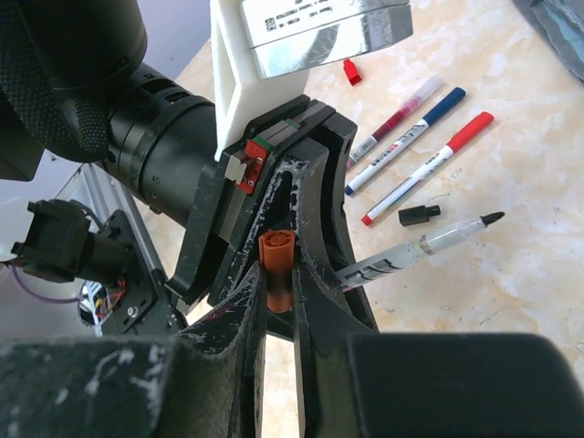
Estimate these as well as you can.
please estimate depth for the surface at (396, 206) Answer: Around 12.9 in
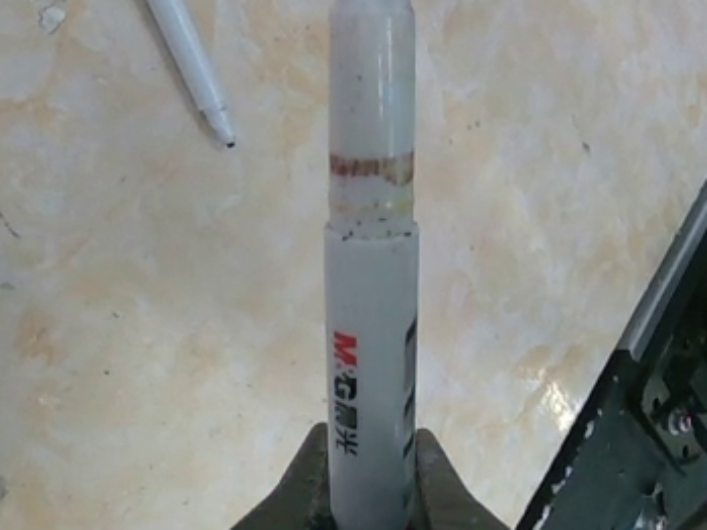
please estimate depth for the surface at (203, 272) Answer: Around 9.7 in
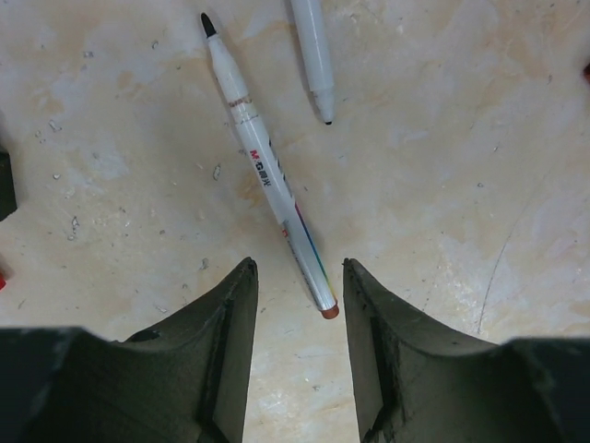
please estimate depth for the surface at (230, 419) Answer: Around 3.8 in
